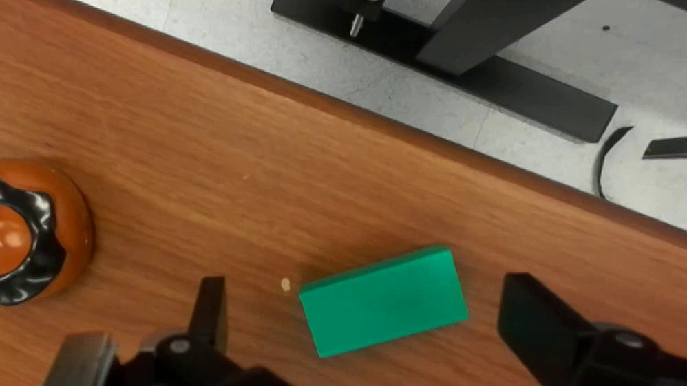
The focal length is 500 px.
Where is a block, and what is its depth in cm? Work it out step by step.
Location: (384, 304)
Edges: (307, 323), (459, 280)
Size in pixels = √((459 − 307)² + (323 − 280)²) = 158 px
True size ≈ 6.0 cm
Depth = focal length × true size / size in pixels = 500 × 6.0 / 158 = 19.0 cm
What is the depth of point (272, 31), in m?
1.008
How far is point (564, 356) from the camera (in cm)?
13.0
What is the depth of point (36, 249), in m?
0.199
